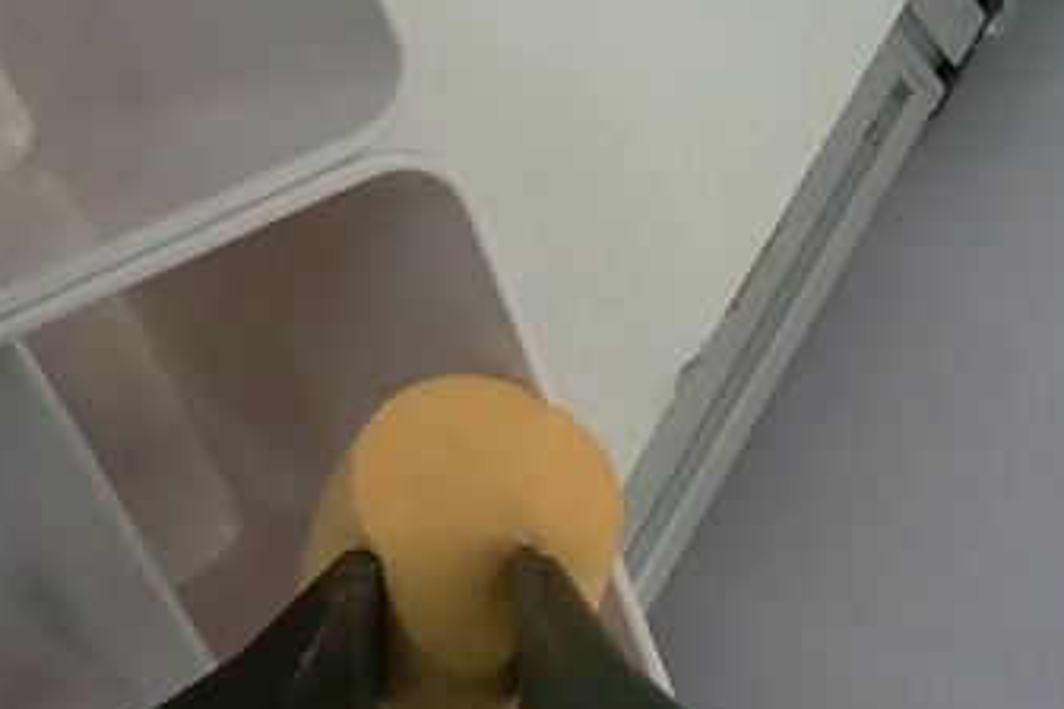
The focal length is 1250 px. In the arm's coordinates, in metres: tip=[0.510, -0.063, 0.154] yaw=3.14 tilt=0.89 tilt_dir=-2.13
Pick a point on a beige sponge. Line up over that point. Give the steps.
Beige sponge: pixel (473, 501)
Going straight down, the gripper lands at: (127, 433)
Error right in the image: about 0.001 m
Error up in the image: about 0.010 m (as if seen from straight overhead; perspective puts the point's pixel below the landing spot)
Image right, in the arm's axes = (cos(yaw), sin(yaw)) = (cos(3.14), sin(3.14)) = (-1.000, 0.002)
Image up, in the arm's axes = (-sin(yaw), cos(yaw)) = (-0.002, -1.000)
Move = error right * image right + error up * image up = 0.001 * (-1.000, 0.002) + 0.010 * (-0.002, -1.000) = (-0.001, -0.010) m
New position = tip + move = (0.510, -0.063) + (-0.001, -0.010) = (0.509, -0.073) m
Distance to move = sqrt((-0.001)^2 + (-0.010)^2) = 0.010 m
Lined up before the move (within 0.02 m)? 0.010 < 0.02, so yes
